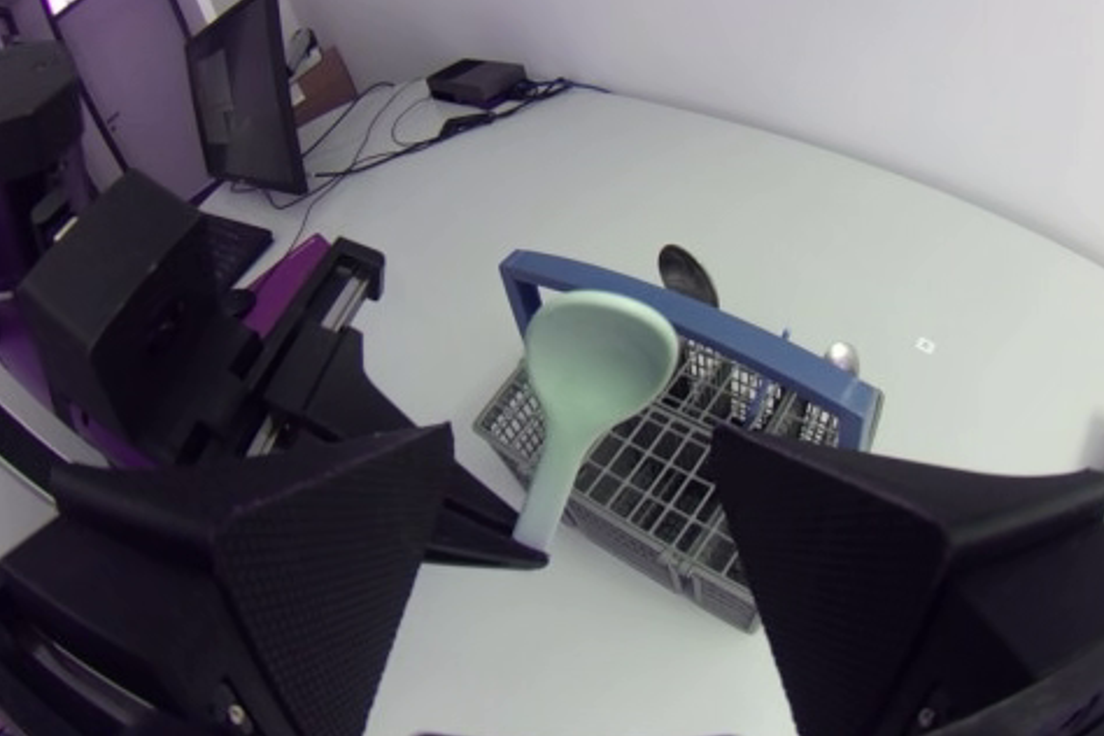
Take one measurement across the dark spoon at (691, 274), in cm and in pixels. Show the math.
Physical size: about 3.2 cm
Edges: (657, 259), (714, 285)
Apparent size = sqrt((714 - 657)^2 + (285 - 259)^2) = 63 px
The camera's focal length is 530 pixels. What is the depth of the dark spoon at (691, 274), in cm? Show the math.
Depth = focal length * physical size / apparent size = 530 * 3.2 / 63 = 26.9 cm
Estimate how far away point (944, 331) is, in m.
0.430
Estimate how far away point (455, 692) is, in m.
0.301
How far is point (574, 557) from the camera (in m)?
0.370
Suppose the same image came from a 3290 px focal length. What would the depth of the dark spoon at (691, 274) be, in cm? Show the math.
Depth = focal length * physical size / apparent size = 3290 * 3.2 / 63 = 167.1 cm
